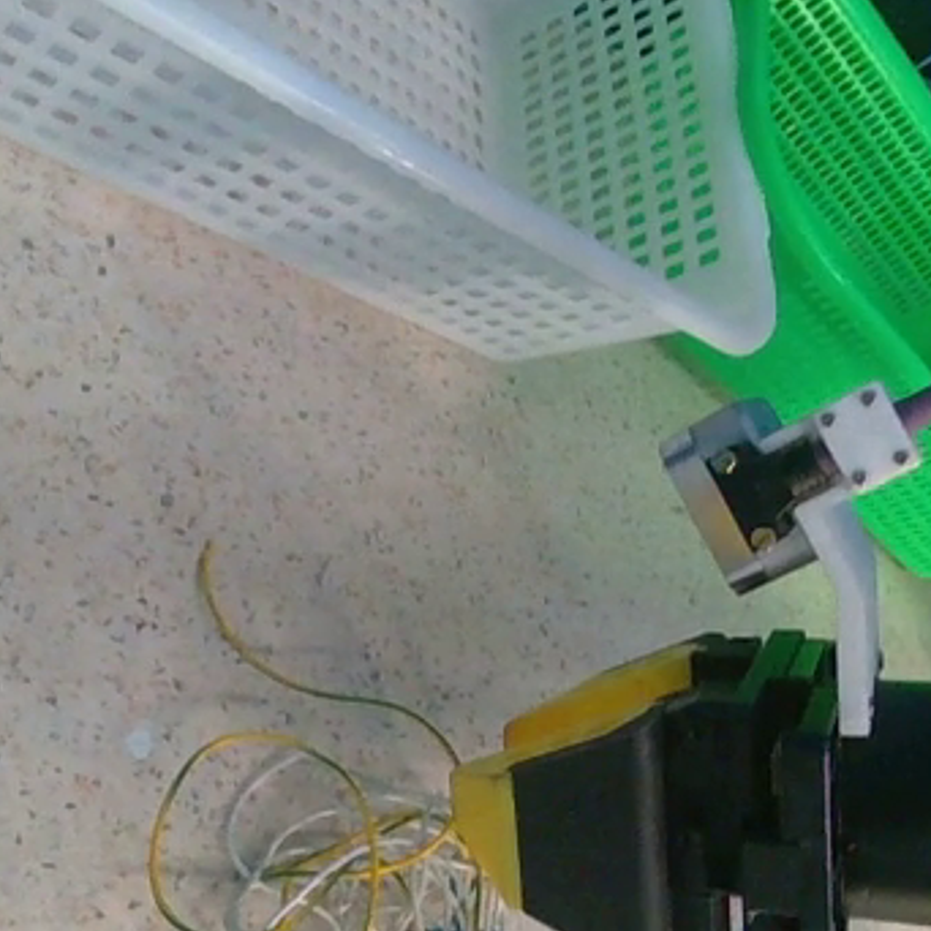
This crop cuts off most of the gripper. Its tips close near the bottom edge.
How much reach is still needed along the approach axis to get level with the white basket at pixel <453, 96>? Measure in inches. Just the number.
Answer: 16.8
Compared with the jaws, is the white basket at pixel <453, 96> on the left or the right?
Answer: left
